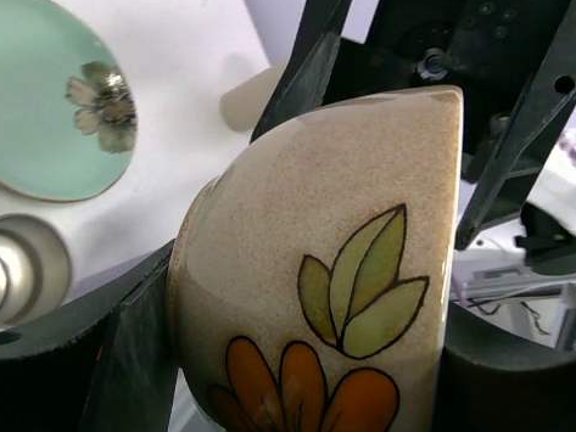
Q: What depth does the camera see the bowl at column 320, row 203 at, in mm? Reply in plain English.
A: It's 89 millimetres away.
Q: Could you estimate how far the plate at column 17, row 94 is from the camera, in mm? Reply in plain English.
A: 420 millimetres or so.
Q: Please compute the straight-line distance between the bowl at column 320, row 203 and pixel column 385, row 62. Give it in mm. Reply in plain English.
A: 166 millimetres
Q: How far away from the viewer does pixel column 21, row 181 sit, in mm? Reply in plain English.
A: Roughly 401 millimetres.
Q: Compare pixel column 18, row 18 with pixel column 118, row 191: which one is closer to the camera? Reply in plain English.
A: Pixel column 18, row 18, it seems.
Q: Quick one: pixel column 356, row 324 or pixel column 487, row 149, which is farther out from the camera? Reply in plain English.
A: pixel column 487, row 149
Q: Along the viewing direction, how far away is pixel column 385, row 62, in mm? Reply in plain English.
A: Estimated at 231 millimetres.
